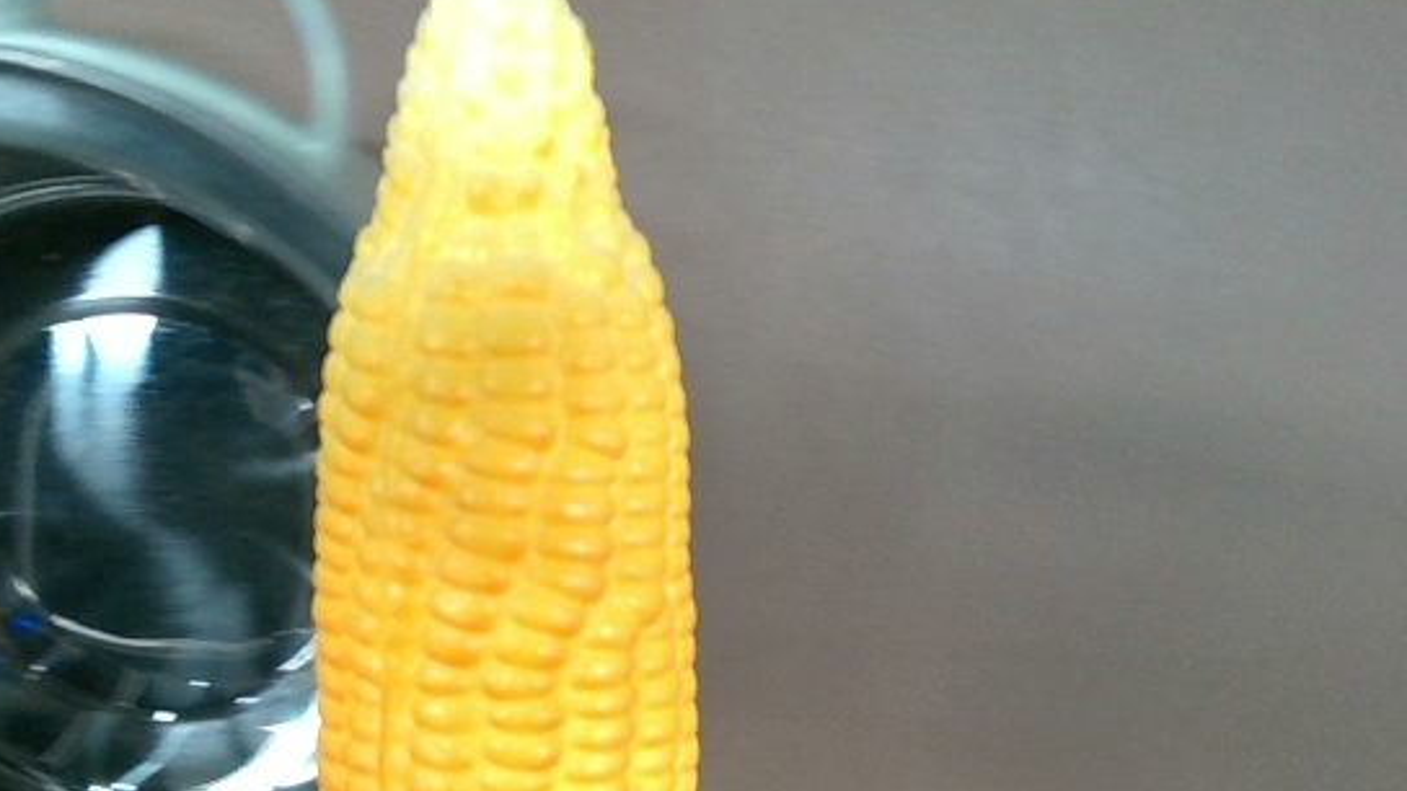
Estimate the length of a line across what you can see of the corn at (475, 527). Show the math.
Physical size: about 4.0 cm
Edges: (319, 531), (687, 522)
Size in pixels = sqrt((687 - 319)^2 + (531 - 522)^2) = 368 px
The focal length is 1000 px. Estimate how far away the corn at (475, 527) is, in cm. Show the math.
Depth = focal length * physical size / size in pixels = 1000 * 4.0 / 368 = 10.9 cm
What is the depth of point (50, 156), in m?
0.194
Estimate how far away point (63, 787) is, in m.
0.305
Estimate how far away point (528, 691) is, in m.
0.104
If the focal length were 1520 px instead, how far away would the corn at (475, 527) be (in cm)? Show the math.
Depth = focal length * physical size / size in pixels = 1520 * 4.0 / 368 = 16.5 cm
